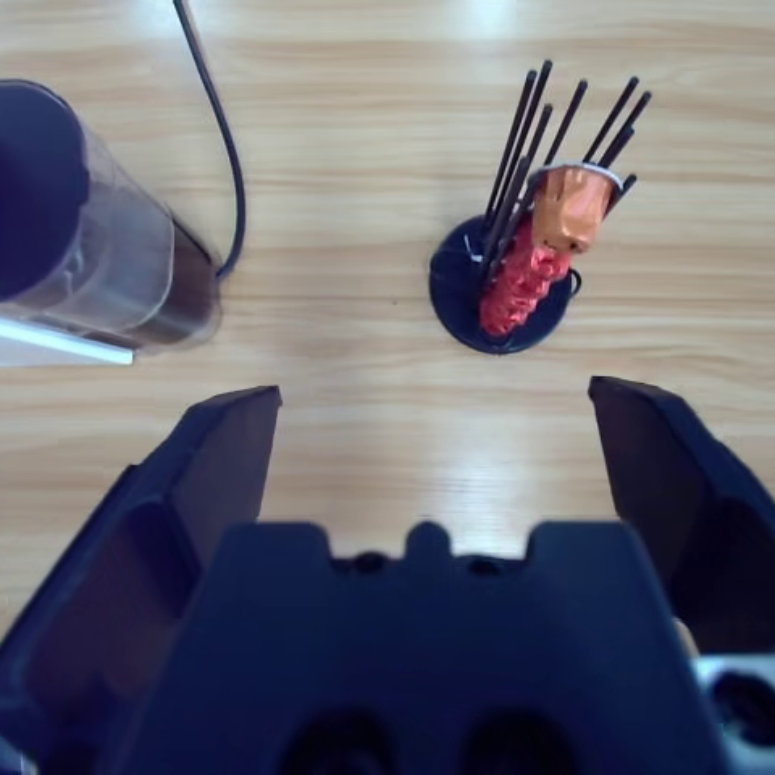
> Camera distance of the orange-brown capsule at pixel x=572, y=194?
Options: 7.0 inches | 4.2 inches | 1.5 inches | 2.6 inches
7.0 inches
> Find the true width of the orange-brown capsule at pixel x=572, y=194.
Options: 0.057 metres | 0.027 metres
0.027 metres
